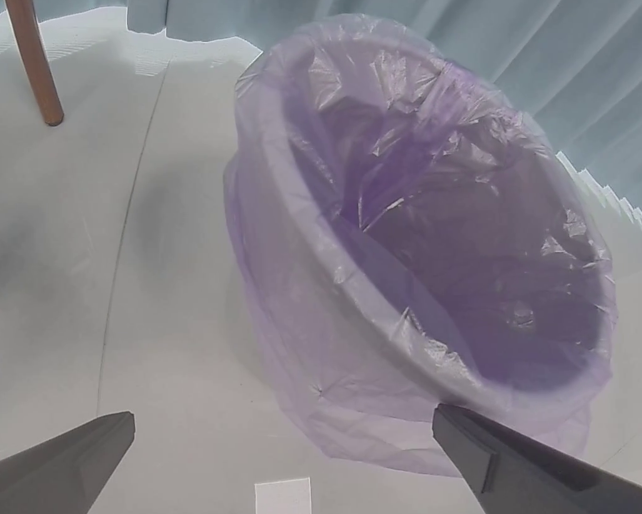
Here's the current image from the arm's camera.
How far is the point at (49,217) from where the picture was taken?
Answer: 27.1 centimetres
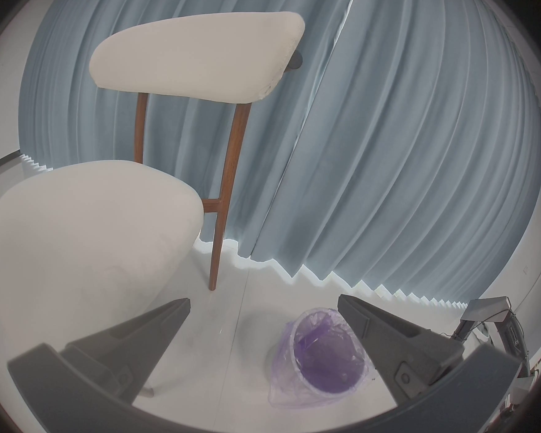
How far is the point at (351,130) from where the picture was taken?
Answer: 49.1 centimetres
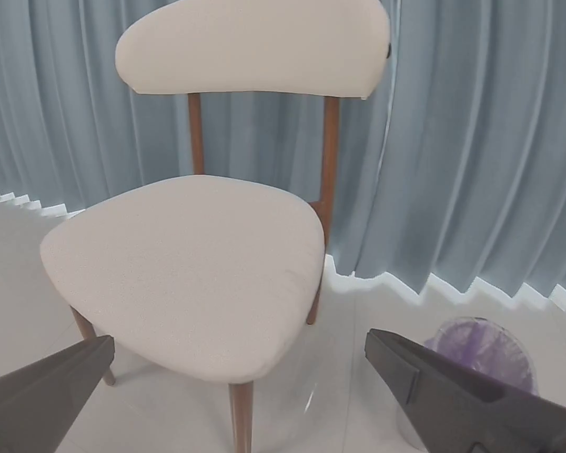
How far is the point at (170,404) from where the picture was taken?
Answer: 53.5 centimetres
